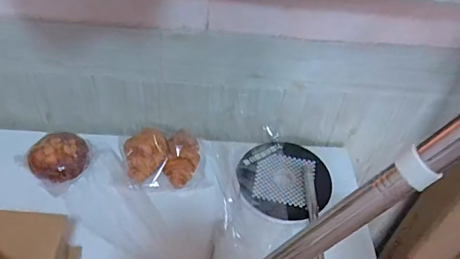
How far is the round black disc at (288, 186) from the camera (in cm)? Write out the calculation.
Opposite edges: (238, 181), (332, 181)
Actual size ≈ 17.7 cm
Size in pixels = 332 − 238 = 94 px
Focal length ≈ 420 px
Depth = focal length × actual size ÷ size in pixels = 420 × 17.7 ÷ 94 = 79.1 cm
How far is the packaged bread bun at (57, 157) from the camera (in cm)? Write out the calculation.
Opposite edges: (26, 157), (88, 157)
Actual size ≈ 11.4 cm
Size in pixels = 88 − 26 = 62 px
Depth = focal length × actual size ÷ size in pixels = 420 × 11.4 ÷ 62 = 77.2 cm
